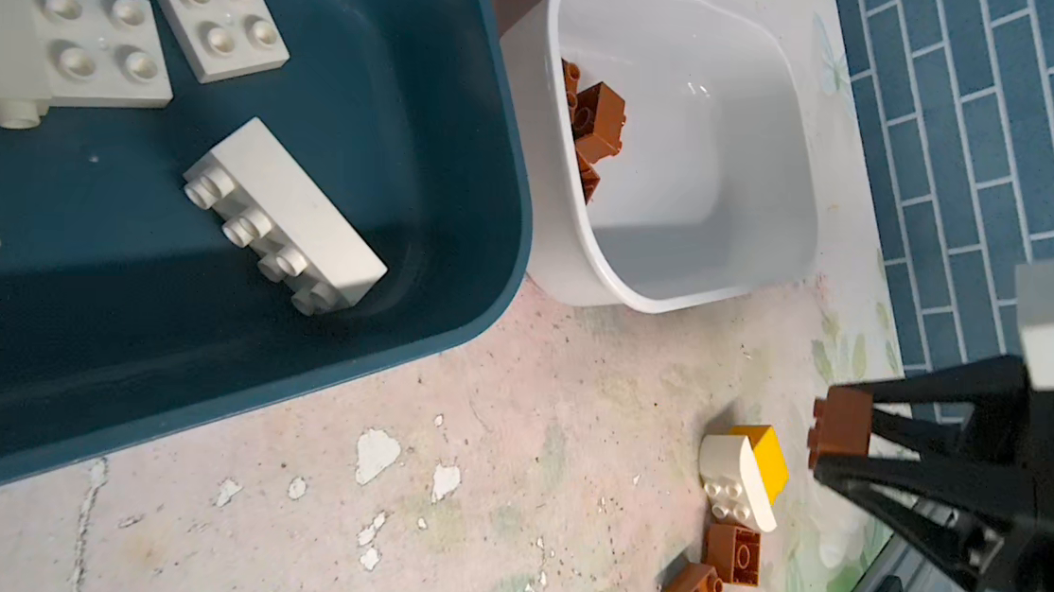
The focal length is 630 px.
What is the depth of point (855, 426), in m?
0.260
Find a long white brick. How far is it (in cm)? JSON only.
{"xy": [281, 217], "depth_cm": 21.3}
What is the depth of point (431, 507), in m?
0.276
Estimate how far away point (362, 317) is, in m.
0.248
